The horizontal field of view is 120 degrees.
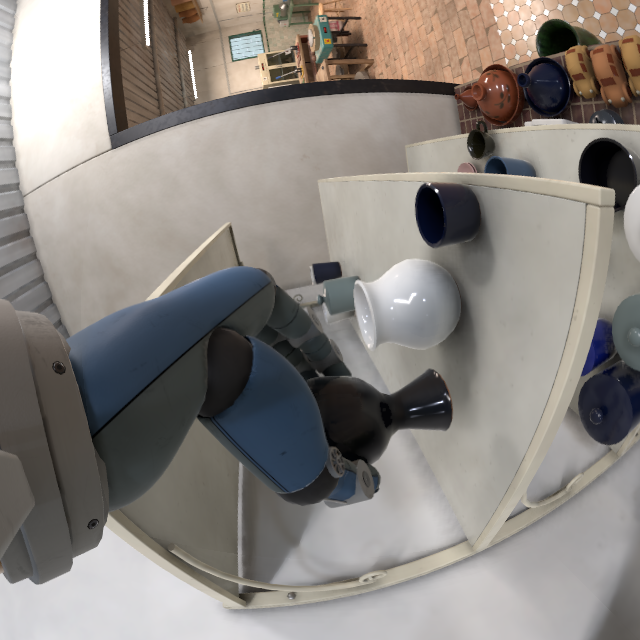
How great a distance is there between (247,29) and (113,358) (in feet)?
29.389

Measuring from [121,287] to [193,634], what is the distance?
5.359ft

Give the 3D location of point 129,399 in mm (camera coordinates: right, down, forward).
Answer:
(-51, 21, 69)

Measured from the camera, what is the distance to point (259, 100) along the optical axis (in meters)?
1.173

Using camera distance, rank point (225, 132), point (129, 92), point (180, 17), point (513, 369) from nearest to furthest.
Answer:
1. point (513, 369)
2. point (225, 132)
3. point (129, 92)
4. point (180, 17)

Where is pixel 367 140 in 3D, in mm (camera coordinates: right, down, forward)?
(239, -904, 1339)

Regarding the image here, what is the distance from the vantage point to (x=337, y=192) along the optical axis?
2.774 ft

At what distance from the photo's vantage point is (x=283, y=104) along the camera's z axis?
1204mm

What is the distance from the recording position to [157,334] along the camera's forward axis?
0.088m

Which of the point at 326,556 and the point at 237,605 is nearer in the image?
the point at 237,605

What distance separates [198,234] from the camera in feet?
4.638

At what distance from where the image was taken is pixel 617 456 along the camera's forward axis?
38.0 centimetres

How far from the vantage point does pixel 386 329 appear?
0.326m

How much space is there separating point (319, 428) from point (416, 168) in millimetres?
1230

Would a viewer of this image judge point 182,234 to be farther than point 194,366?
Yes

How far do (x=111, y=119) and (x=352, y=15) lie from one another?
4.419 meters

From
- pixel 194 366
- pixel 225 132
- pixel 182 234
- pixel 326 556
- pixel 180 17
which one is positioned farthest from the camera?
pixel 180 17

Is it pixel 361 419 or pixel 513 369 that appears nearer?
pixel 361 419

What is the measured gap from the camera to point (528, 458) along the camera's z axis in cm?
23.1

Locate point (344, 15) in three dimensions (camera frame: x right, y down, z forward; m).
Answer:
(0.405, -5.031, 3.219)

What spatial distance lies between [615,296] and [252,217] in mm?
1452

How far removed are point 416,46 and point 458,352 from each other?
133.42 inches

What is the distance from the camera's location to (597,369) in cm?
45.4
